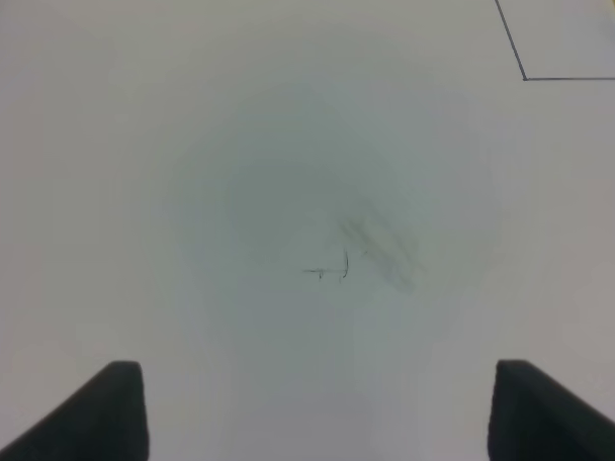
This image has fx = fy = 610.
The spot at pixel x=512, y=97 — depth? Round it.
49 cm.
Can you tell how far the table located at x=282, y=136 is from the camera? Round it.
46 cm.
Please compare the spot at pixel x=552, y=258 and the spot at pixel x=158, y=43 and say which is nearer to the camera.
The spot at pixel x=552, y=258.
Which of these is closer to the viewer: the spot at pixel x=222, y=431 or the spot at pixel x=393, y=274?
The spot at pixel x=222, y=431.
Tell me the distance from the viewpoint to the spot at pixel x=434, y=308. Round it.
39 cm.
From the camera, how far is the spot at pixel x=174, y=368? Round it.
36 cm.
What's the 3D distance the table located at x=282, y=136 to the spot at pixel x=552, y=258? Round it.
21 cm.
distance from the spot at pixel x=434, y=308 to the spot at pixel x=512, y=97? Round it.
21 cm.
